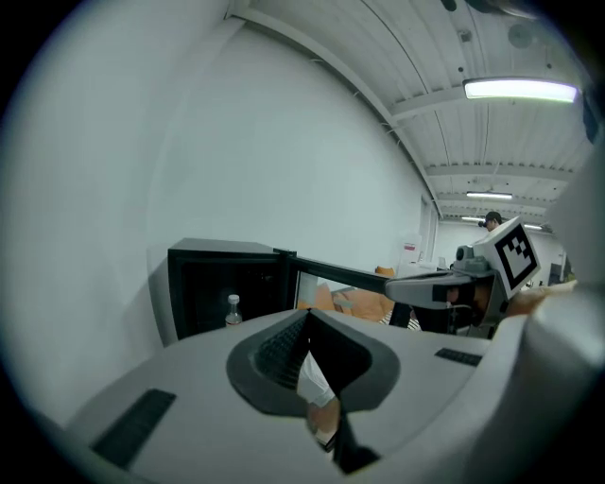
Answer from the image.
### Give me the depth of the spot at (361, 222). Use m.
1.329

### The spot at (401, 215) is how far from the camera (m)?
1.965

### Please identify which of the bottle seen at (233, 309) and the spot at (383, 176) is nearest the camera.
bottle seen at (233, 309)

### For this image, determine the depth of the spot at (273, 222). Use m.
0.830

